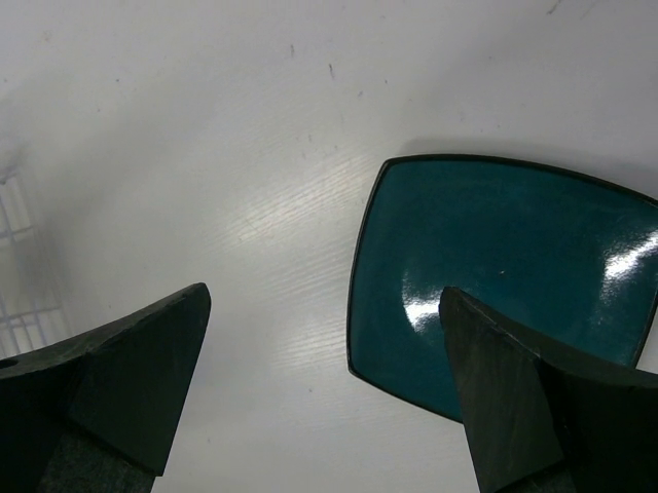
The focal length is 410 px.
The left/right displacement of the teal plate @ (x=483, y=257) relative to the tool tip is 10.1 centimeters right.
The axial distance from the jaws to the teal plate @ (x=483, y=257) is 8.4 centimeters.
